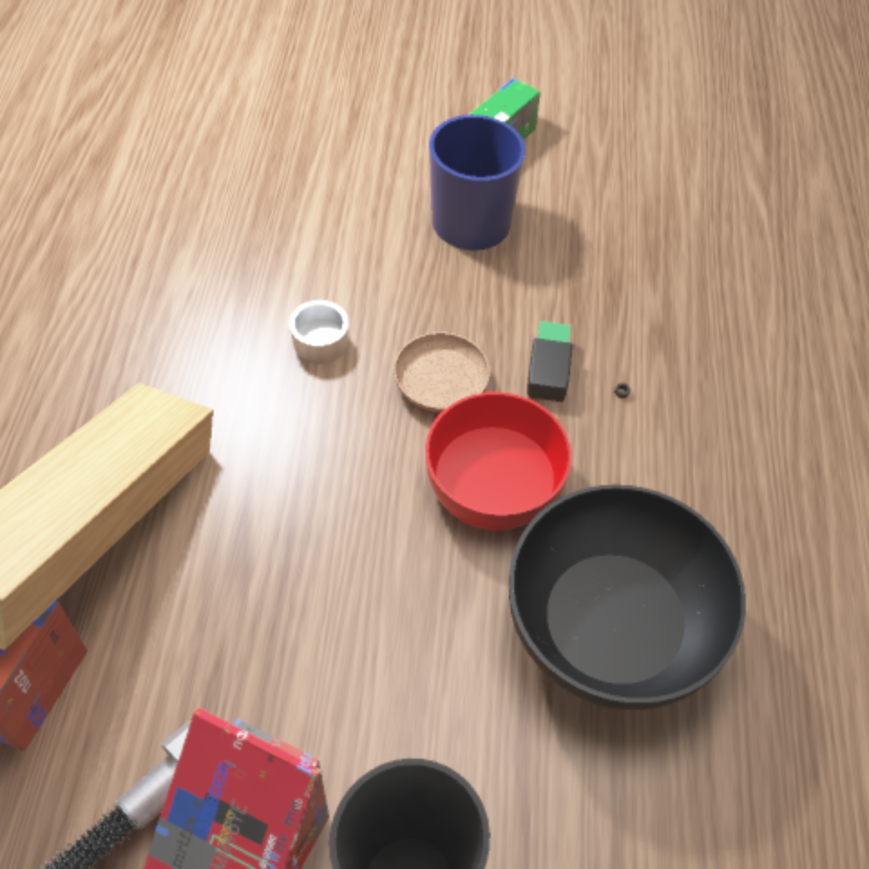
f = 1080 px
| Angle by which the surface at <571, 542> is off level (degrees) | 43 |
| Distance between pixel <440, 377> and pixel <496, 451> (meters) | 0.069 |
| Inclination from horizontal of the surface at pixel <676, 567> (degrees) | 39 |
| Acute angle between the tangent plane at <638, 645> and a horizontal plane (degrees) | 0 |
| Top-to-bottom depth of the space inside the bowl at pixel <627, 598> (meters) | 0.040 |
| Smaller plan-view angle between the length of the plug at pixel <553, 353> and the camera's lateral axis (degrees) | 81 |
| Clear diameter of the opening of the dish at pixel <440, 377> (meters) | 0.062 |
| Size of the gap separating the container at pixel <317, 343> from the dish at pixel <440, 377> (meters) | 0.037 |
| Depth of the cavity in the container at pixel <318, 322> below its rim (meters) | 0.016 |
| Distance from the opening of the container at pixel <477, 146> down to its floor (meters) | 0.071 |
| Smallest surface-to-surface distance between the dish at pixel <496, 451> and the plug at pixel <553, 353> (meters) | 0.025 |
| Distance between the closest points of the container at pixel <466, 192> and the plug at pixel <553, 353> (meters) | 0.087 |
